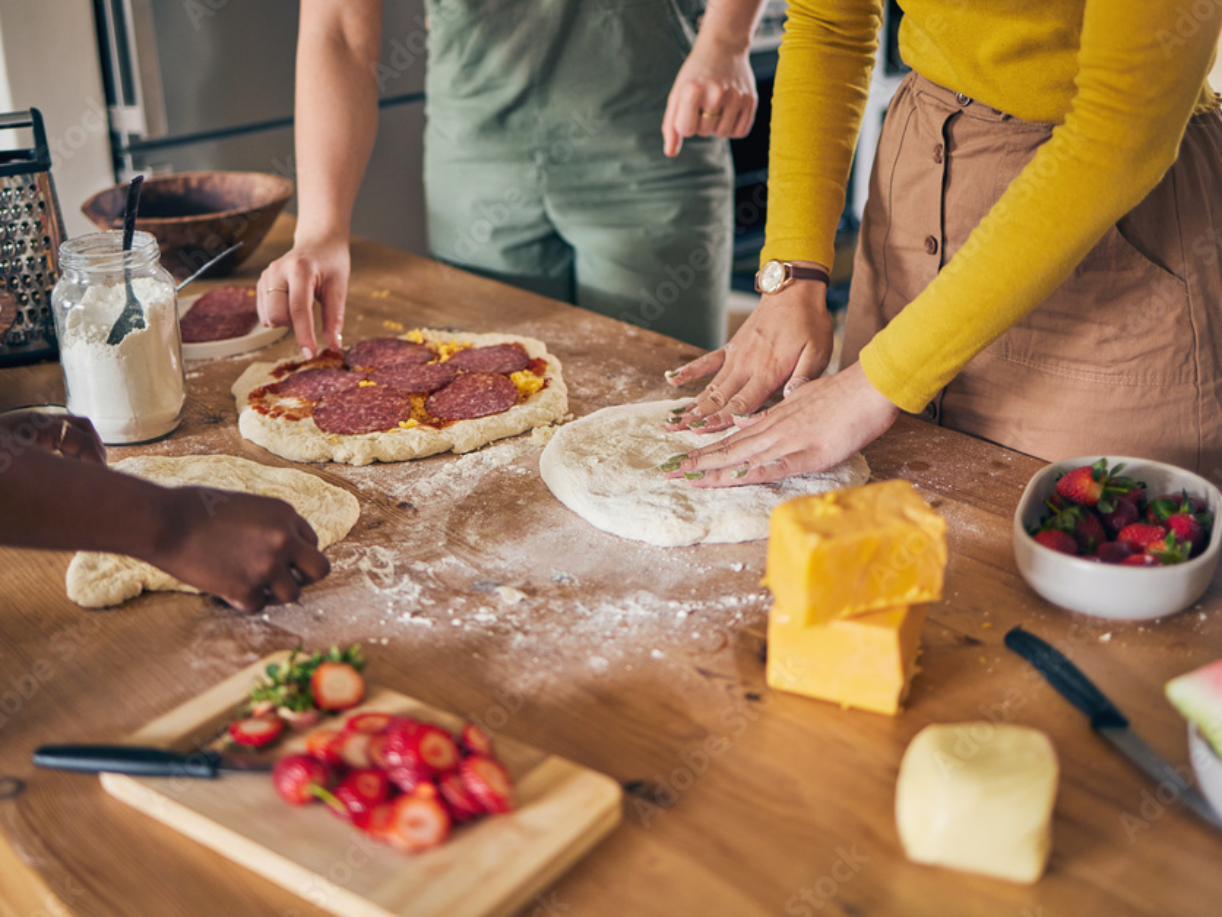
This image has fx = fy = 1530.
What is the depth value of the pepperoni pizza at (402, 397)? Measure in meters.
About 1.34 m

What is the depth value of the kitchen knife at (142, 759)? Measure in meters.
About 0.90 m

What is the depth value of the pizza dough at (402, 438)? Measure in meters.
About 1.27 m

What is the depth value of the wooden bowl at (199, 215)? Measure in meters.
About 1.65 m

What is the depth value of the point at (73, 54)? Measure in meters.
About 1.98 m

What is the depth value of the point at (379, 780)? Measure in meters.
About 0.87 m

